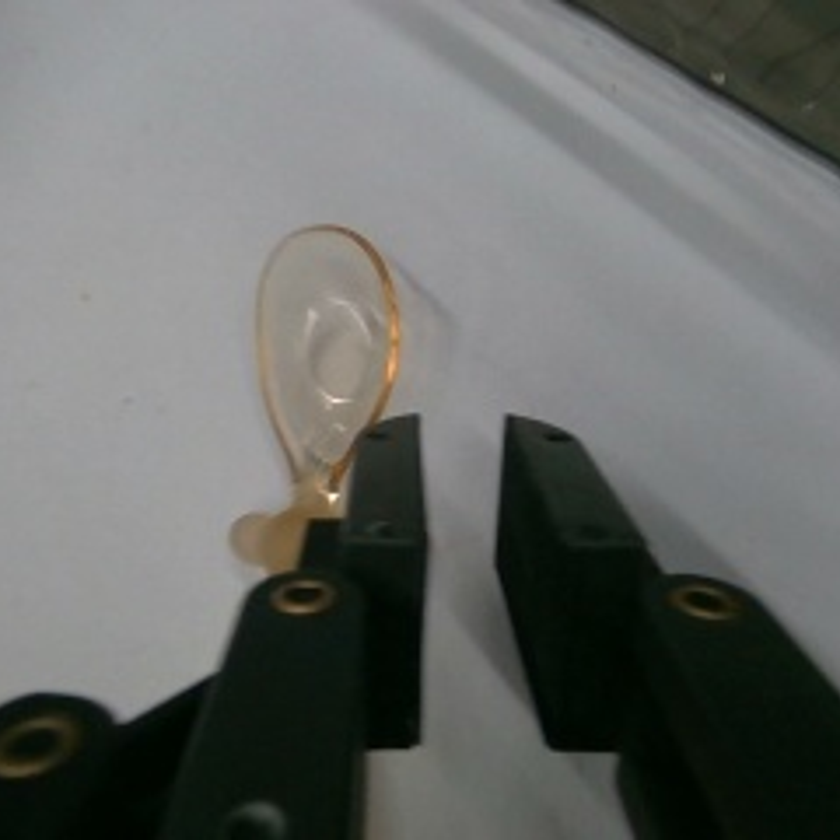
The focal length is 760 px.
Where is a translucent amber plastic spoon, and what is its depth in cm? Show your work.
Position in the image: (327, 295)
Edge pixels: (264, 396), (382, 408)
Apparent size = sqrt((382 - 264)**2 + (408 - 396)**2) = 119 px
Physical size ~ 2.3 cm
Distance from the camera = focal length * physical size / apparent size = 760 * 2.3 / 119 = 14.7 cm
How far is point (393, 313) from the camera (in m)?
0.146
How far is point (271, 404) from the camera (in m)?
0.143
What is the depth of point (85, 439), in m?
0.147
